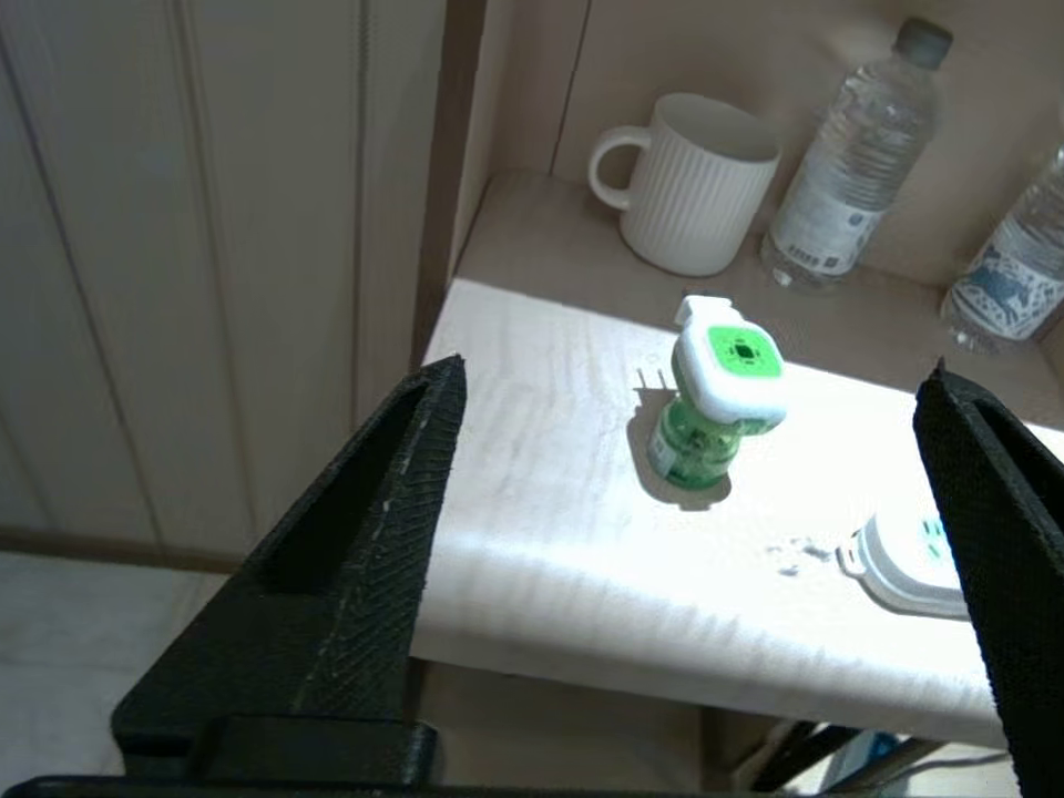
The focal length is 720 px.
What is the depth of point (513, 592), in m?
0.320
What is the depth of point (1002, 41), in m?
0.470
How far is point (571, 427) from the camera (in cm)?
38.3
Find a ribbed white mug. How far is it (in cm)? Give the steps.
Location: (689, 201)
Edge pixels: (597, 140), (754, 213)
Size in the image = sqrt((754 - 597)**2 + (213 - 140)**2) = 173 px
True size ~ 11.3 cm
Distance from the camera = focal length * true size / size in the image = 720 * 11.3 / 173 = 47.0 cm
